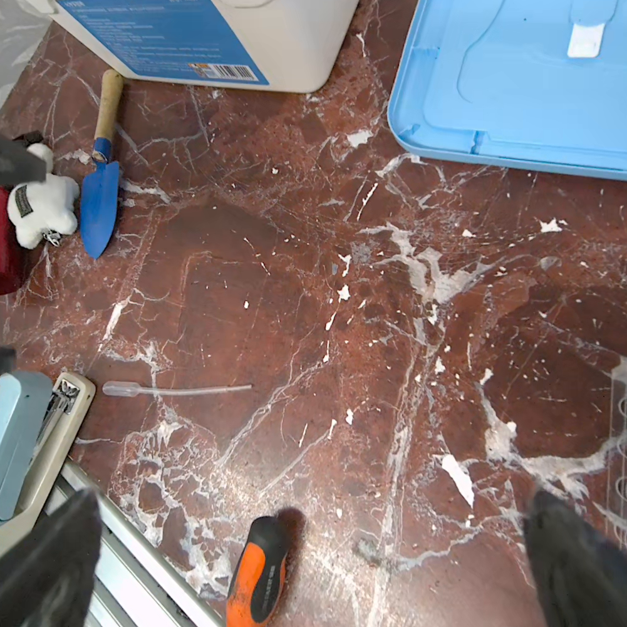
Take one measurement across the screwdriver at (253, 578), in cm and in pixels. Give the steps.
Real size ≈ 3.1 cm
Edge pixels: (234, 573), (284, 588)
Size in pixels = sqrt((284 - 234)^2 + (588 - 573)^2) = 52 px
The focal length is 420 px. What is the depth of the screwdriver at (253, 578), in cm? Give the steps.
Depth = focal length * real size / size in pixels = 420 * 3.1 / 52 = 25.0 cm
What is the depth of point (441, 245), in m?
0.30
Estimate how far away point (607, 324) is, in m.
0.25
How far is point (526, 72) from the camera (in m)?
0.30
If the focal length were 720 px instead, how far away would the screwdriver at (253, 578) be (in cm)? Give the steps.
Depth = focal length * real size / size in pixels = 720 * 3.1 / 52 = 42.9 cm
